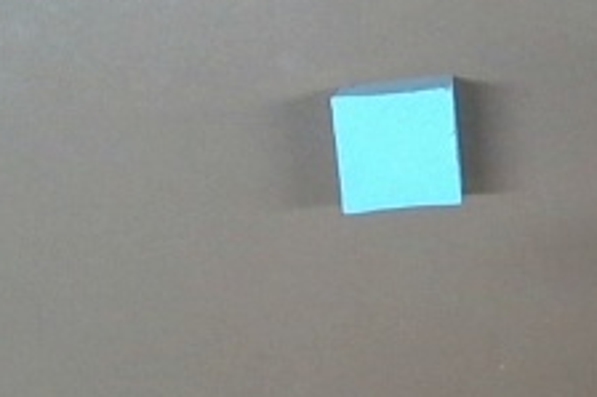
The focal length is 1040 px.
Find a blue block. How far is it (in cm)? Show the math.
Pixel: (395, 129)
Edge pixels: (392, 84), (403, 207)
Apparent size = √((403 - 392)² + (207 - 84)²) = 123 px
Physical size ≈ 6.1 cm
Depth = focal length × physical size / apparent size = 1040 × 6.1 / 123 = 51.6 cm
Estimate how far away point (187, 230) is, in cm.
58.5
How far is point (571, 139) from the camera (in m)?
0.571
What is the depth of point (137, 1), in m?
0.557
